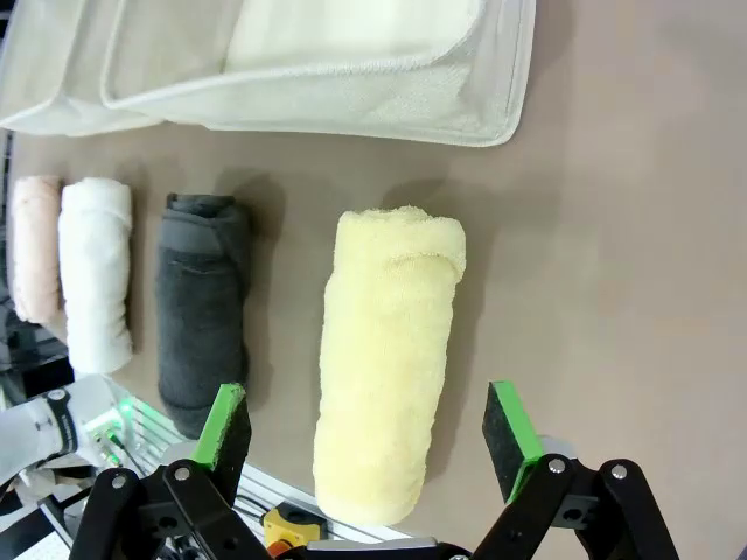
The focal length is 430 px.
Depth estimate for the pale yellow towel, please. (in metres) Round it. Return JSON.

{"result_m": 0.23}

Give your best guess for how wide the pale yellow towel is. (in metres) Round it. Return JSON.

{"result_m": 0.08}

